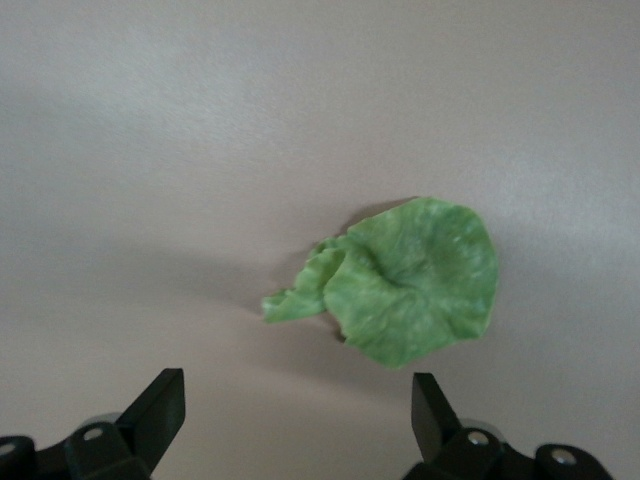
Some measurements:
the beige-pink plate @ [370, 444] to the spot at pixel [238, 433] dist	beige-pink plate not found
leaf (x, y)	[400, 281]
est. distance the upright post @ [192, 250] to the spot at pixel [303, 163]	not in the image
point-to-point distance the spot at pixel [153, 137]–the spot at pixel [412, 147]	6.2 inches
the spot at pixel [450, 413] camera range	4.7 inches
